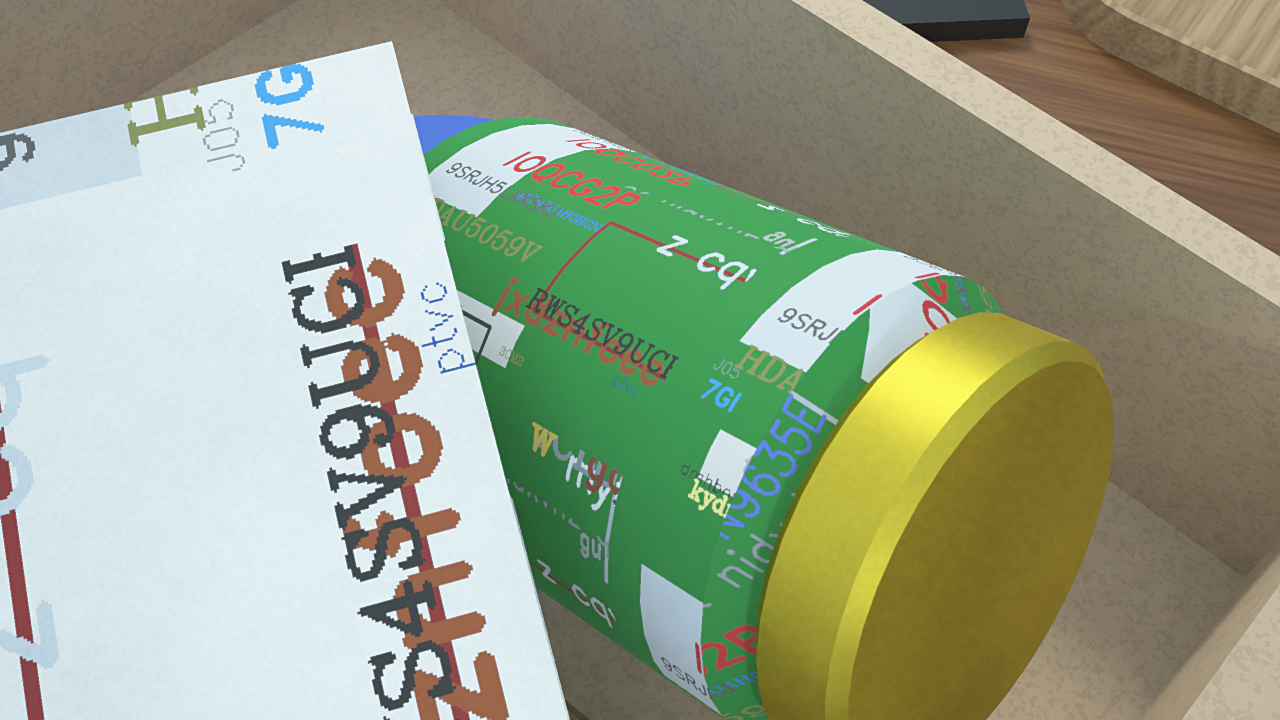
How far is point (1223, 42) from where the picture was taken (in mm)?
382

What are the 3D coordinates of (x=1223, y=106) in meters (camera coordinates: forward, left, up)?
(0.372, -0.159, 0.069)

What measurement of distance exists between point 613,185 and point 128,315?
72mm

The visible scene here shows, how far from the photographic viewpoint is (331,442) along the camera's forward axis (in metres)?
0.18

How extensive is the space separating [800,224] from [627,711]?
0.12 meters

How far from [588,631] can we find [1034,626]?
10.2cm

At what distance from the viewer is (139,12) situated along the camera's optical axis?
339 mm

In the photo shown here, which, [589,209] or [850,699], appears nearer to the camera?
[850,699]

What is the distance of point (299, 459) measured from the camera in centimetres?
17.6

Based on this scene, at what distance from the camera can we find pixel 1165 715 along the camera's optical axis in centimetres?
22.4

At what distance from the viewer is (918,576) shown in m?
0.17

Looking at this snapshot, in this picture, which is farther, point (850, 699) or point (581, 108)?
point (581, 108)

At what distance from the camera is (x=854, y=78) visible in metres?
0.28

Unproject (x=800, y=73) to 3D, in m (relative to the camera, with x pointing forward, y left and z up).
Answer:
(0.290, -0.034, 0.061)

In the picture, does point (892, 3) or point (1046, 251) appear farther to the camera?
point (892, 3)

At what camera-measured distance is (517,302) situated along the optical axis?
0.20 m

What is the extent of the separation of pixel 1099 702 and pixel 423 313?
0.17 m

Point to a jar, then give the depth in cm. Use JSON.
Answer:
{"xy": [766, 434], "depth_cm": 16.8}
